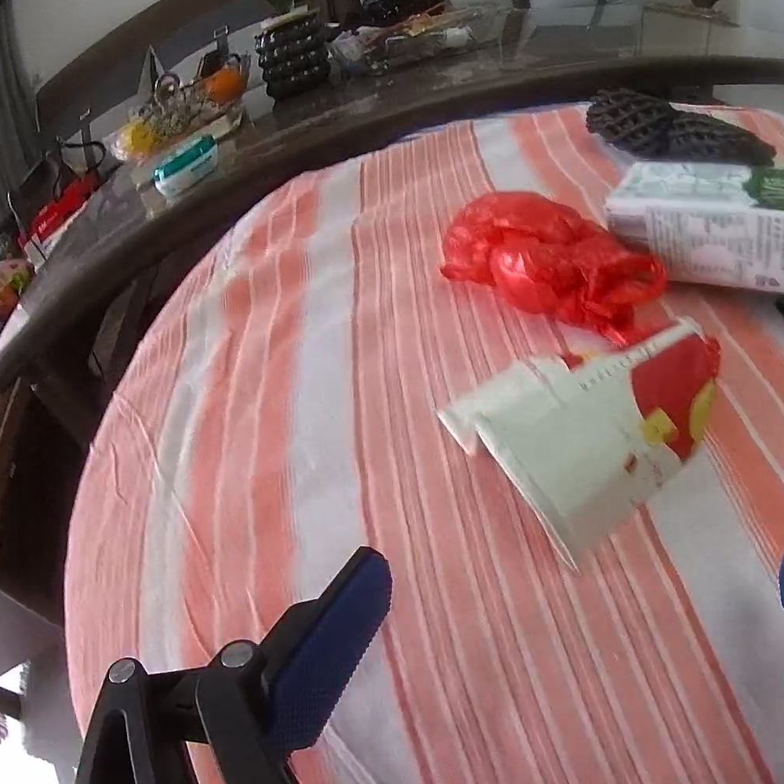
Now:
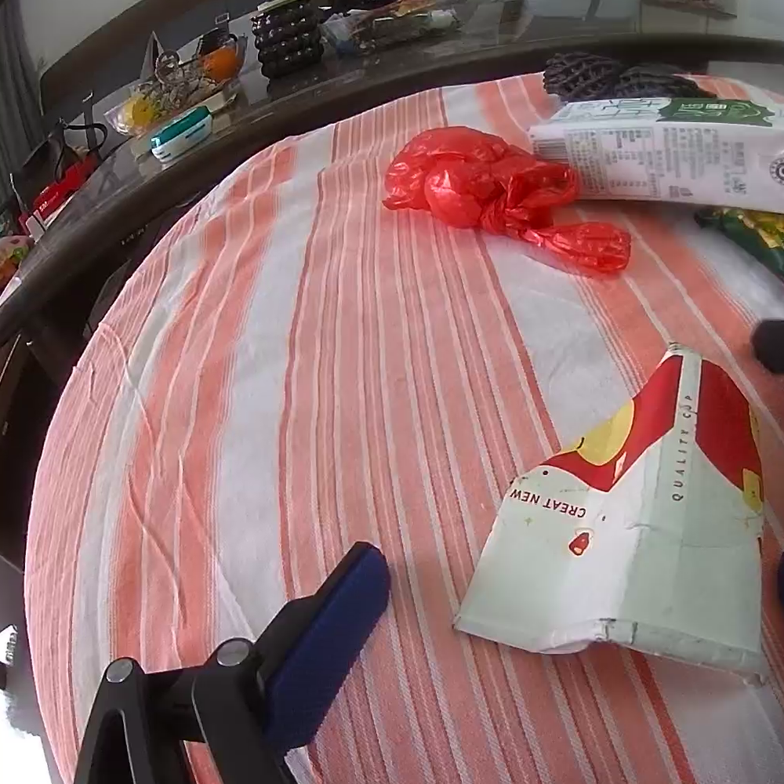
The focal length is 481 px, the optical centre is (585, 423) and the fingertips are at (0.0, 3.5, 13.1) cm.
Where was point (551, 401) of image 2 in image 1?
[661, 524]
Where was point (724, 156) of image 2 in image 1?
out of view
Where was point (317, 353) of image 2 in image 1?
[394, 471]
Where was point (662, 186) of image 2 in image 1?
[749, 274]
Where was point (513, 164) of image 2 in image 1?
[594, 248]
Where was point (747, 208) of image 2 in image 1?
out of view
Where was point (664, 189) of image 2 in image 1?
[750, 277]
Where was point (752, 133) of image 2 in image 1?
out of view
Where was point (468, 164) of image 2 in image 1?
[544, 245]
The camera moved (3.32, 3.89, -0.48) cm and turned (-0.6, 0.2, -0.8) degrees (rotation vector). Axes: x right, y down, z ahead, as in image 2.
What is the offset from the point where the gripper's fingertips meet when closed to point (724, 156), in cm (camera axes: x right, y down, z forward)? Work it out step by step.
Same point in image 1: out of view, so can't triangulate
Depth by eye ≈ 16.2 cm
Right of the camera ≈ 5.4 cm
Down from the camera ≈ -10.5 cm
Offset = (right, down, depth) − fingertips = (5.4, -10.5, 16.2) − (0.0, 3.5, 13.1) = (5.4, -14.0, 3.1) cm
Between the fingers? no
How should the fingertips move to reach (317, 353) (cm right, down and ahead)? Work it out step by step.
Same point in image 1: (394, 471)
Lens distortion: too large to triangulate
Depth by eye ≈ 15.3 cm
Right of the camera ≈ -9.7 cm
Down from the camera ≈ -2.5 cm
Offset = (right, down, depth) − fingertips = (-9.7, -2.5, 15.3) − (0.0, 3.5, 13.1) = (-9.7, -6.0, 2.2) cm
Between the fingers? no
